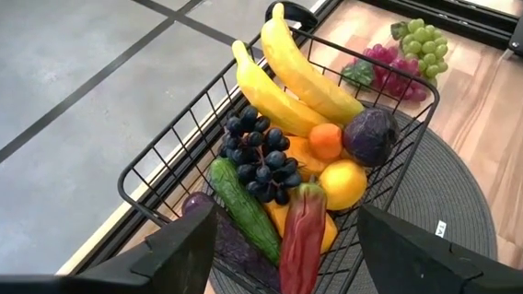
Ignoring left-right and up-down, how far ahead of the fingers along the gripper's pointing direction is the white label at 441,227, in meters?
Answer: 0.221
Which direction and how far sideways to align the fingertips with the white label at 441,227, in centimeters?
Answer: 20.4 to the right
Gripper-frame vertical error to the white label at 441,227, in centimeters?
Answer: 13.8 down
